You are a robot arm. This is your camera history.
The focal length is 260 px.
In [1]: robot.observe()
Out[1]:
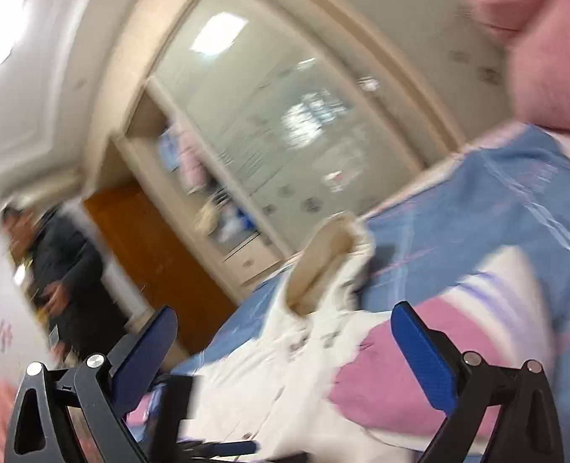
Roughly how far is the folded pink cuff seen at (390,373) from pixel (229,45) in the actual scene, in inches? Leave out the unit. 51.2
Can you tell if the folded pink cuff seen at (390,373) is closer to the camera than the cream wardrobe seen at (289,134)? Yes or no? Yes
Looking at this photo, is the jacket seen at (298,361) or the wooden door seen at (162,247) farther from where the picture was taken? wooden door
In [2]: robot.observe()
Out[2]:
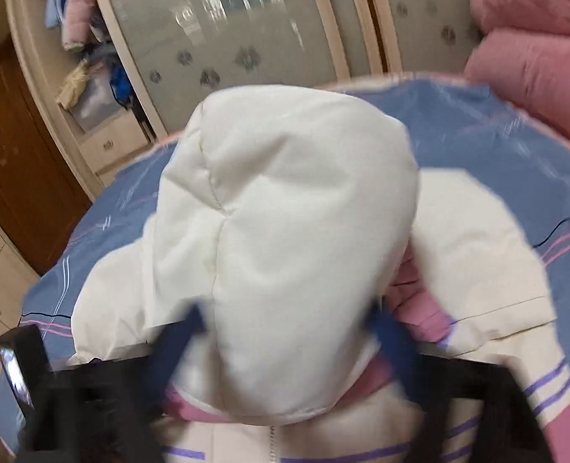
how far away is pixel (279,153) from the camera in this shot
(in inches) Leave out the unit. 4.2
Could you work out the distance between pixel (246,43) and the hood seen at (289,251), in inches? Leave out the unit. 37.4
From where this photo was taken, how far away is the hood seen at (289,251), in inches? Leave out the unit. 4.2
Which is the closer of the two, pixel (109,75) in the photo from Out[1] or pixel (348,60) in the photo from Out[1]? pixel (348,60) in the photo from Out[1]
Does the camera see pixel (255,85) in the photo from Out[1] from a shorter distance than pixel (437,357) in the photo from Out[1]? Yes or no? No
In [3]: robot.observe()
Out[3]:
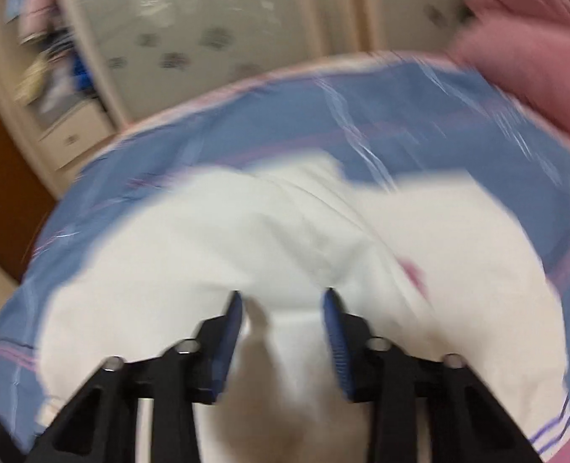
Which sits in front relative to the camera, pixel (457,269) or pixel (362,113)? pixel (457,269)
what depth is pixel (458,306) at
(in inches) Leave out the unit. 5.6
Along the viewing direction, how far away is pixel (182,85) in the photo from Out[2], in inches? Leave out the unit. 32.9
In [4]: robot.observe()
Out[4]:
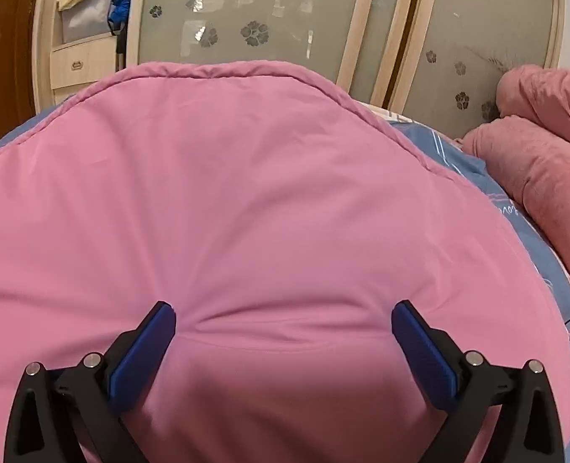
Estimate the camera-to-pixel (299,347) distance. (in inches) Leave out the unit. 4.1
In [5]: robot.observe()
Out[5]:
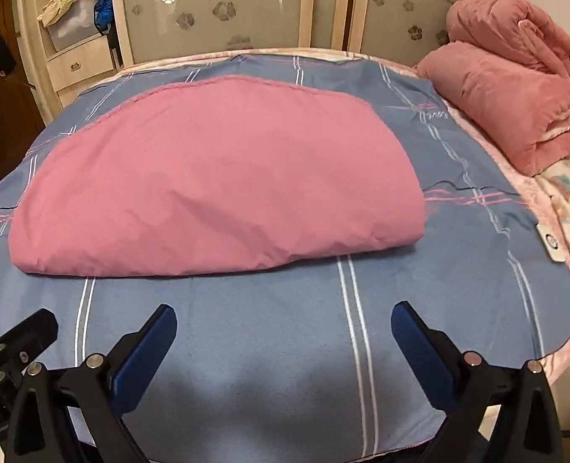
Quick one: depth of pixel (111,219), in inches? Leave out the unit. 9.9
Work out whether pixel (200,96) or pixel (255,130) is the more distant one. pixel (200,96)
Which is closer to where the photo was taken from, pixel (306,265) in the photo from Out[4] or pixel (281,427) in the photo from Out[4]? pixel (281,427) in the photo from Out[4]
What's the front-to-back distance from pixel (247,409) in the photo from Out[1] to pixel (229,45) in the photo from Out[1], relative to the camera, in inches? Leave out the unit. 22.4
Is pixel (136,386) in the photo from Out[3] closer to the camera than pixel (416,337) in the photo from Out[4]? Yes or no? Yes
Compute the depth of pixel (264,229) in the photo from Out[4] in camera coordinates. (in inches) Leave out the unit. 5.0
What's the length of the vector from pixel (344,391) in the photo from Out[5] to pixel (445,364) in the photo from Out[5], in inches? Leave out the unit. 7.1
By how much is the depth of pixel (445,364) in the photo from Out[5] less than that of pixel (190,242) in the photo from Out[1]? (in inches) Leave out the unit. 61.2
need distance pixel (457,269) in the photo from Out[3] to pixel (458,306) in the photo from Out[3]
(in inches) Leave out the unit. 1.1
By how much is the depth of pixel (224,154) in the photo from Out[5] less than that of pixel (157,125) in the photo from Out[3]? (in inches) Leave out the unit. 15.0
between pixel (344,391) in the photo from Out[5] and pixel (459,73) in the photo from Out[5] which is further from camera pixel (459,73) in the photo from Out[5]
